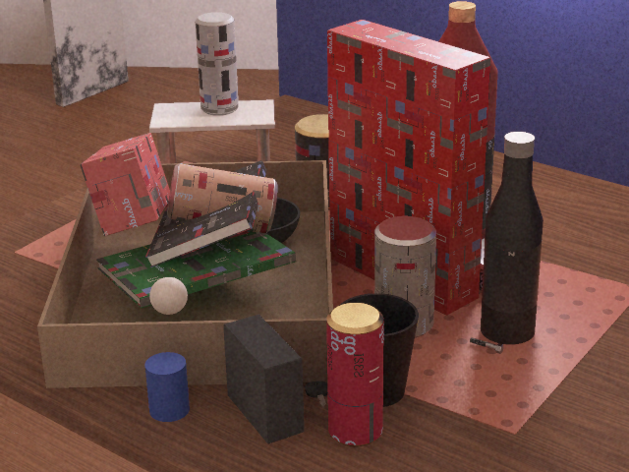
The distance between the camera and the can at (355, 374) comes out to 1.14 m.
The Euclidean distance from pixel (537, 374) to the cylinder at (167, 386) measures 0.39 m.
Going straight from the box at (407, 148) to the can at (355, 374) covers 0.31 m.
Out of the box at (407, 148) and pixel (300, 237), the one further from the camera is pixel (300, 237).
